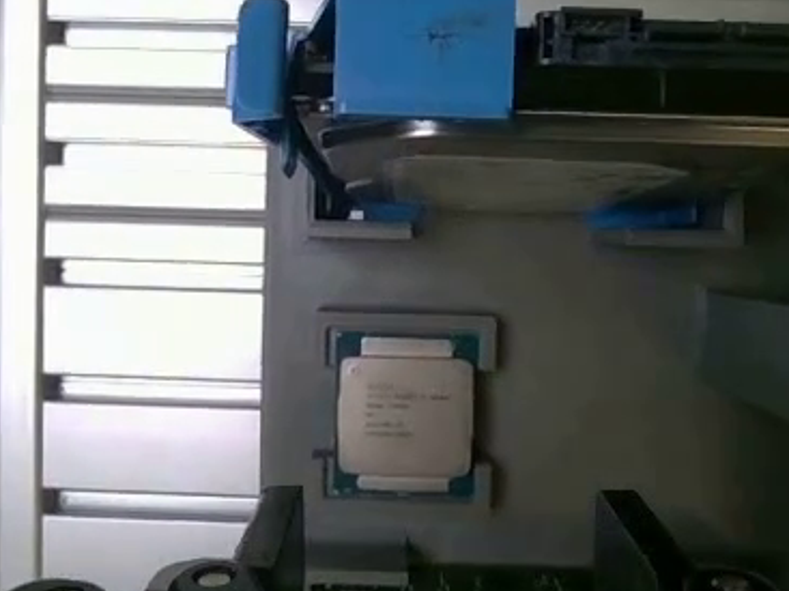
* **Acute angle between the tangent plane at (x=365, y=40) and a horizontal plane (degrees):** 6
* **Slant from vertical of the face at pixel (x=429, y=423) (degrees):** 86
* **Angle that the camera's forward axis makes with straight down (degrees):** 4
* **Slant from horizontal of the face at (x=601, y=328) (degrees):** 0
